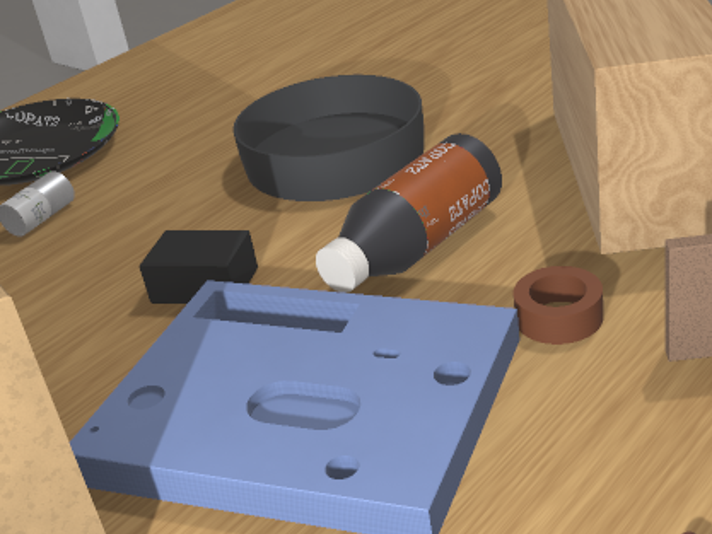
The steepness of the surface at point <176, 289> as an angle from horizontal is 90°.
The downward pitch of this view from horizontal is 32°.
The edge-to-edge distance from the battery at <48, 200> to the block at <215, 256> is 0.13 meters.
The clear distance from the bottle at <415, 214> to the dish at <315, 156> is 0.04 meters.
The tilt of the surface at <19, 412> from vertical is 0°.
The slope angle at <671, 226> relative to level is 90°.
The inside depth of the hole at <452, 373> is 0.01 meters.
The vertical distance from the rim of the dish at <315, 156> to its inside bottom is 0.03 meters.
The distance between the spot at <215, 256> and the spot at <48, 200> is 0.19 meters.
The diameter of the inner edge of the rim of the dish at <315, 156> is 0.13 meters.
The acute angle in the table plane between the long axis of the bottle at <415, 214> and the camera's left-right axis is 50°.
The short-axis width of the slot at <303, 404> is 0.03 meters.
